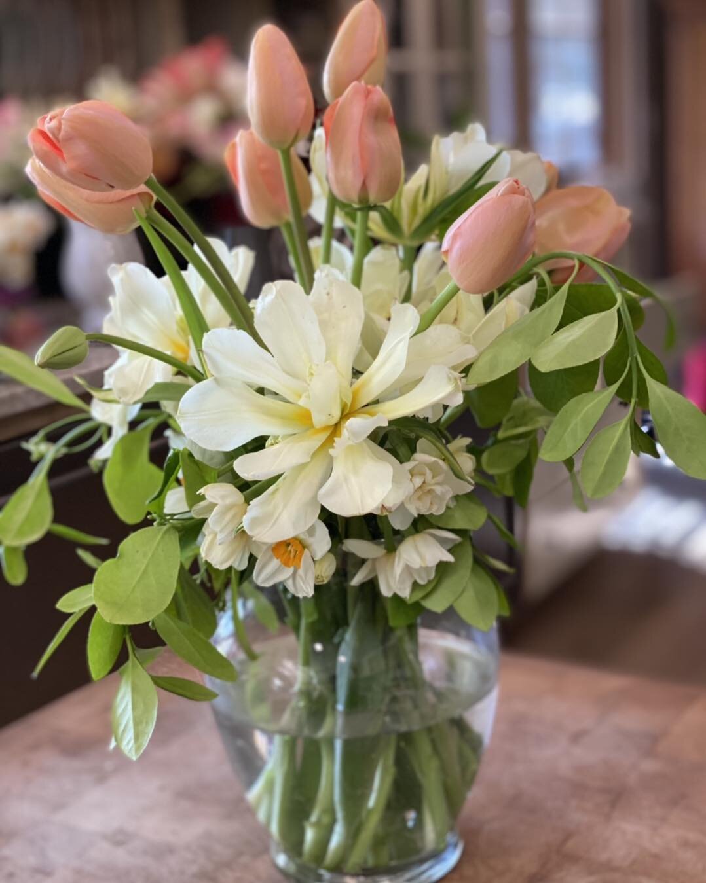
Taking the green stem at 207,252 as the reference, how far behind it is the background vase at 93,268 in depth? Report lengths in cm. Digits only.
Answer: 128.7
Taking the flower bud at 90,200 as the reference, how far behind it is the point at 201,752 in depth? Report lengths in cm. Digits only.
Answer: 37.2
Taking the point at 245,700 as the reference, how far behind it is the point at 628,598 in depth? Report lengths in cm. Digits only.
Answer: 146.2
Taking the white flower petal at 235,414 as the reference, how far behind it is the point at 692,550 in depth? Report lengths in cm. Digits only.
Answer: 181.1
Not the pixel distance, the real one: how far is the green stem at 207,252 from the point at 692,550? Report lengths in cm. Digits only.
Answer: 185.8
